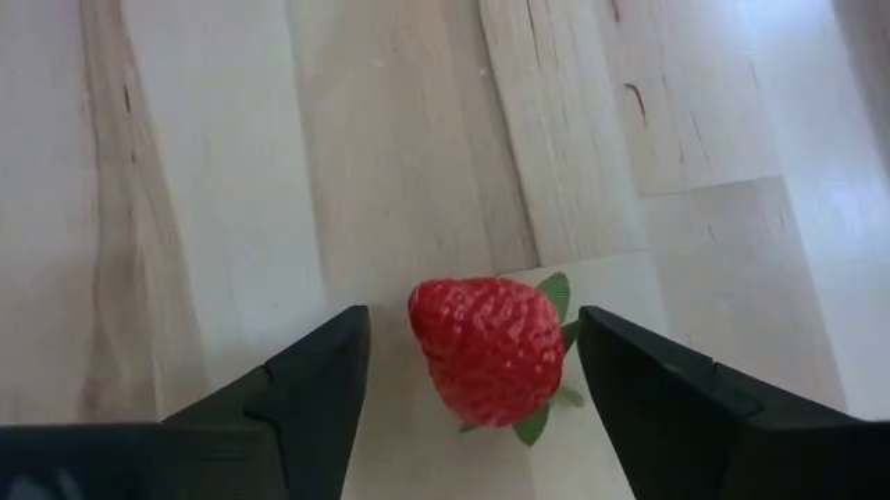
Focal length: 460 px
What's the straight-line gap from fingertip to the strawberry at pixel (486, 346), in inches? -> 0.7
